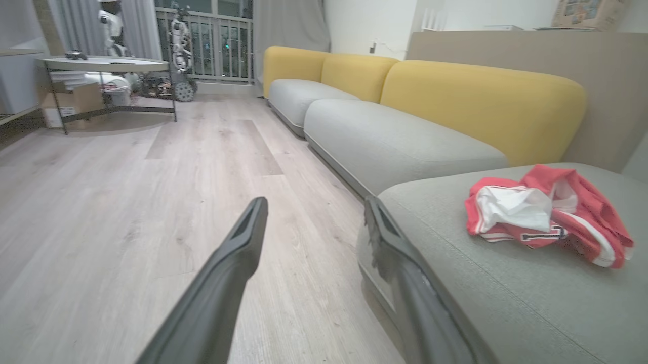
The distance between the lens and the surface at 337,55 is 2.63 metres.
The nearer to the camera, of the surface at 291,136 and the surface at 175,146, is the surface at 175,146.
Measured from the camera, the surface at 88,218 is 0.90 metres away.
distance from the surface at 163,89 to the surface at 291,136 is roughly 1.82 metres
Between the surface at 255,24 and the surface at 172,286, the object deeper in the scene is the surface at 255,24.
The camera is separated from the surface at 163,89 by 2.76 metres.
